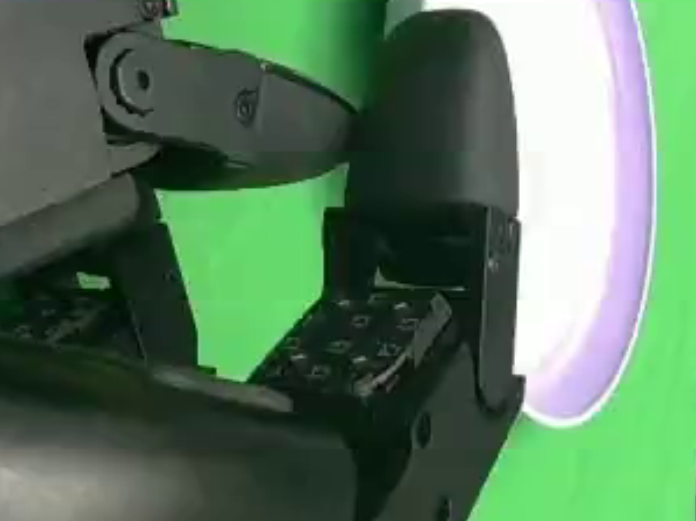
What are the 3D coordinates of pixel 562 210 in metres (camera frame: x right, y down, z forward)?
(0.074, -0.017, 0.314)

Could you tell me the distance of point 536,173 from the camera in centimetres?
30.5

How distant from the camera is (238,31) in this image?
20.6 centimetres

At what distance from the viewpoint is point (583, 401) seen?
275mm

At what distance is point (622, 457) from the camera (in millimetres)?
347

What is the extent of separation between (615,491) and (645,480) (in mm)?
31

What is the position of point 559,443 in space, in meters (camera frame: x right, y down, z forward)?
(0.071, 0.061, 0.305)

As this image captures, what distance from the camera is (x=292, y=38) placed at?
8.65 inches

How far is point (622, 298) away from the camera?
319 mm

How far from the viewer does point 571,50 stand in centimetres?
32.6

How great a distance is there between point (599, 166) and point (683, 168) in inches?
5.13

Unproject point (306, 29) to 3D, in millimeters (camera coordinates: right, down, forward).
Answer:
(-10, -57, 223)

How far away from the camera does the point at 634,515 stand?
0.351 meters

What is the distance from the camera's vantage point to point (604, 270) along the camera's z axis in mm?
325

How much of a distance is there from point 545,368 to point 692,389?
163 mm
